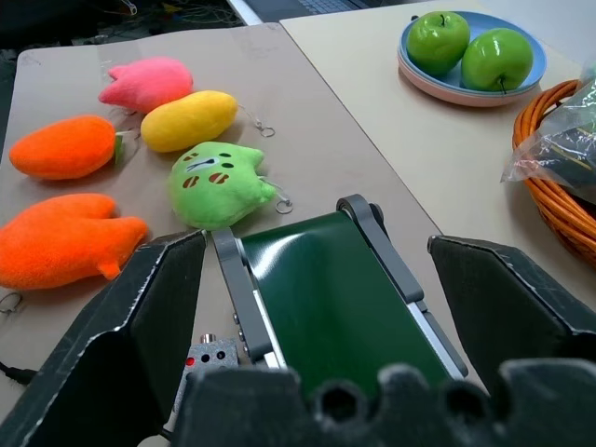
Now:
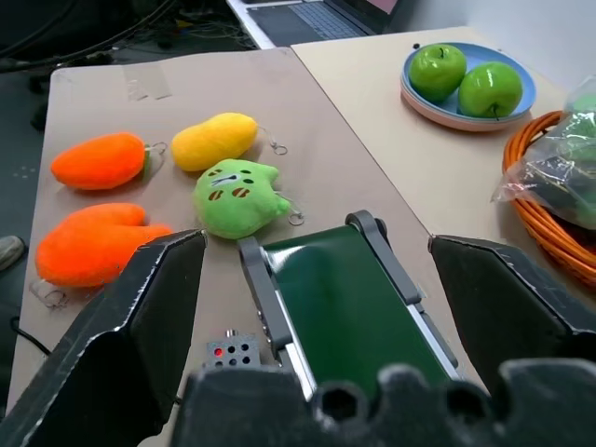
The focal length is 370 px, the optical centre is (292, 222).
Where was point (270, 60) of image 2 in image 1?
[256, 37]
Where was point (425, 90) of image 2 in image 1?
[424, 63]
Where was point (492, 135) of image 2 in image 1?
[499, 110]
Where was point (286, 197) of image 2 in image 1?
[271, 183]
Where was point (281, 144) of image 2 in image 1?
[268, 125]
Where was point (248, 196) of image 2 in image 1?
[227, 182]
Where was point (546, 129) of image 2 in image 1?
[560, 101]
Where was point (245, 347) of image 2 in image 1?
[221, 355]
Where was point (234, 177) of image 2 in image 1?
[211, 161]
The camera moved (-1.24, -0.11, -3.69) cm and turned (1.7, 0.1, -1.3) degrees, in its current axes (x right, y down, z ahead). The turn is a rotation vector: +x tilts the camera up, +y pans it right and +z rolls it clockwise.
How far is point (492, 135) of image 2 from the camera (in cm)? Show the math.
Same point in image 1: (499, 110)
Lens distortion: small
Corrected for the turn = (499, 110) rotated by (-1.7, -0.1, 1.3) degrees = (499, 127)
Parallax in y = 127 - 135 = -8 px, too small to triangulate
Depth by eye ≈ 48.6 cm
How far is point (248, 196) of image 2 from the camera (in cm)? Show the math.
Same point in image 1: (227, 182)
Lens distortion: small
Corrected for the turn = (227, 182) rotated by (-1.7, -0.1, 1.3) degrees = (227, 192)
Parallax in x = 227 - 248 = -21 px
Pixels from centre = 227 - 292 = -65 px
Depth = (focal length * move right - pixels from centre * move ahead) / parallax = (370 * (-1.24) - (-65) * (-3.69)) / (-21) = (-458.8 - 239.85) / (-21) = -698.65 / (-21) = 33.3 cm
